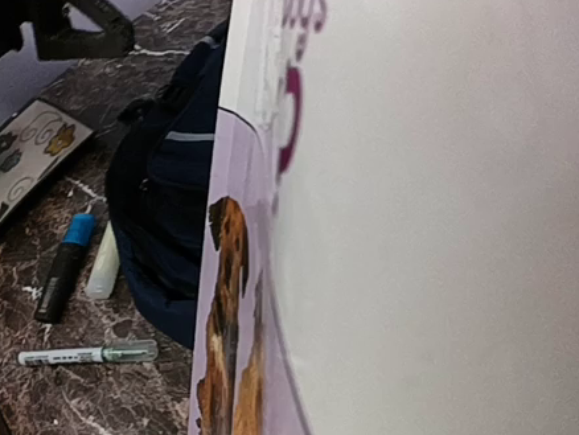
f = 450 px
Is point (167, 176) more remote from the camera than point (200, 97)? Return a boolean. false
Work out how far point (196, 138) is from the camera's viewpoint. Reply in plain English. 340 millimetres.
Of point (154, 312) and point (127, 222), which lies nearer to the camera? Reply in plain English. Point (154, 312), I think.
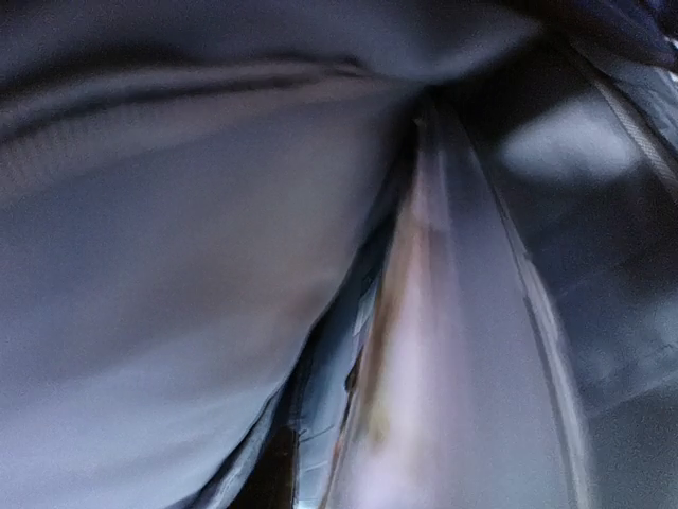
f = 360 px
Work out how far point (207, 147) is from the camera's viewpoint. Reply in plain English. 82 millimetres.
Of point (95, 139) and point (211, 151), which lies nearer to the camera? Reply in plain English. Point (95, 139), I think.
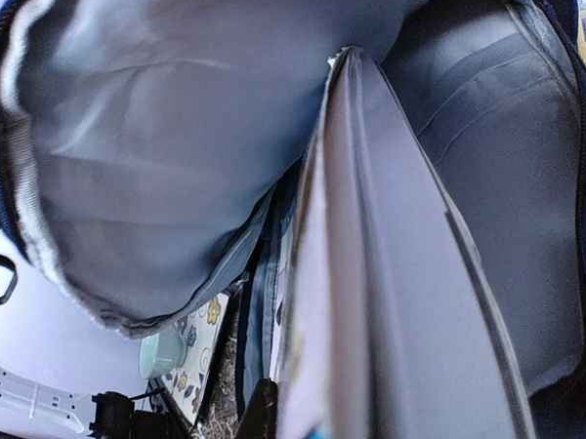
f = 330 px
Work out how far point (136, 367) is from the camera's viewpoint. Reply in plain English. 660 millimetres.
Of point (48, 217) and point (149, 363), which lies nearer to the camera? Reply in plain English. Point (48, 217), I think.
